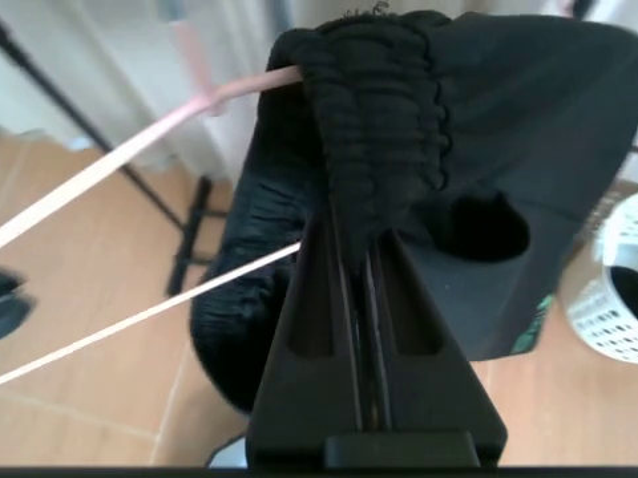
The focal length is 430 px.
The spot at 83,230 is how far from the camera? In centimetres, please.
144.8

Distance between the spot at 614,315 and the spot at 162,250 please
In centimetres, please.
123.4

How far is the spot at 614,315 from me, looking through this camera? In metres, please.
0.888

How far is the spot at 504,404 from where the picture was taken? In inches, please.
44.2

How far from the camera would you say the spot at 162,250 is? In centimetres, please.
138.9

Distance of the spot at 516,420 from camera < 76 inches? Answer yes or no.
Yes

